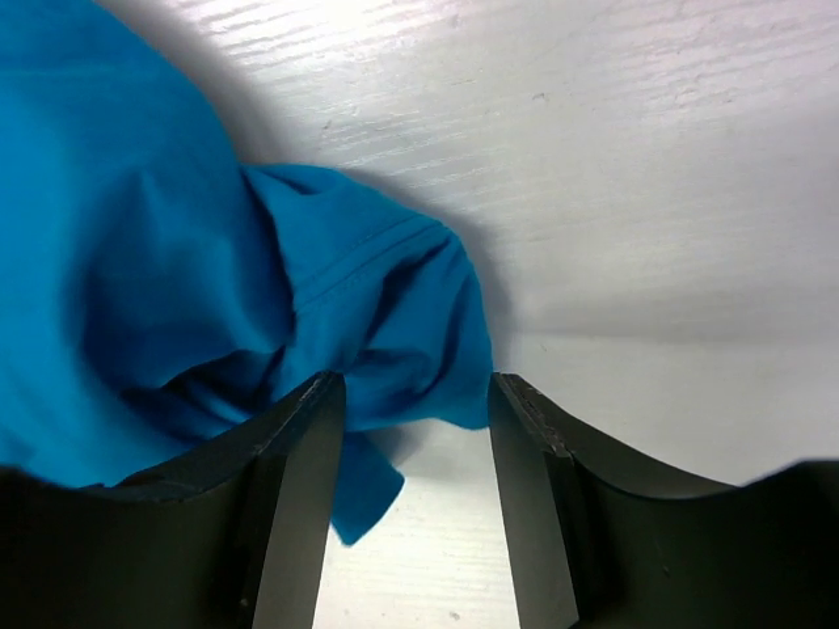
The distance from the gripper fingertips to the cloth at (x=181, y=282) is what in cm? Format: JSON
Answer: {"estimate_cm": 6.9}
